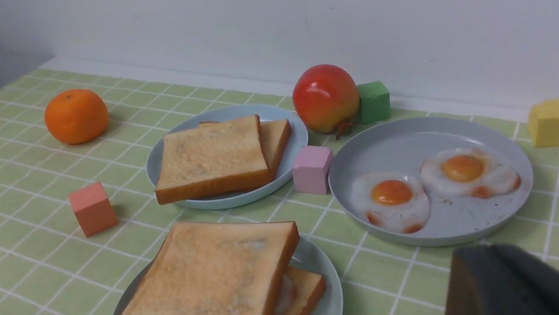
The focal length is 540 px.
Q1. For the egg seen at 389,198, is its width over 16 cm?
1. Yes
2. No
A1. 2

